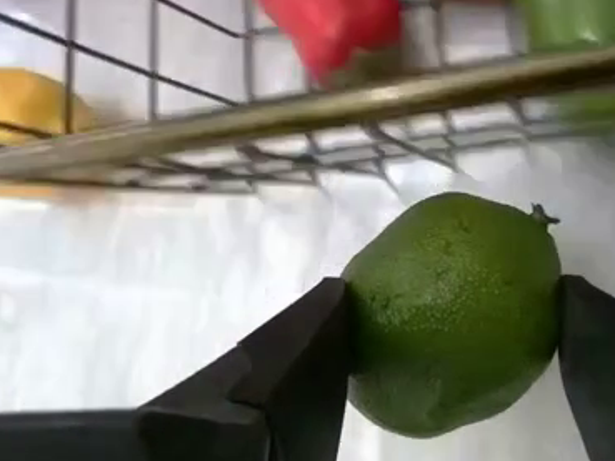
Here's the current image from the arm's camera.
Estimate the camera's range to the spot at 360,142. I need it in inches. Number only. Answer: 7.6
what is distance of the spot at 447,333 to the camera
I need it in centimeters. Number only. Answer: 8.7
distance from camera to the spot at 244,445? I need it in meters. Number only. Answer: 0.054
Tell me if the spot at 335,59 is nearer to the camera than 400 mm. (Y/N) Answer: Y
